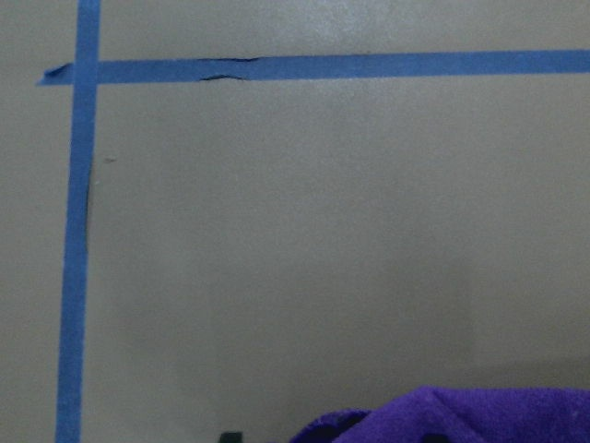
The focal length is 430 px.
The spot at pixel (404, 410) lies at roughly 5.6 inches from the camera.
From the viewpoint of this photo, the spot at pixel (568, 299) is 6.5 inches away.
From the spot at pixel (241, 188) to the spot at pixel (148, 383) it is 3.3 inches.
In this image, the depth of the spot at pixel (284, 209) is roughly 6.7 inches.
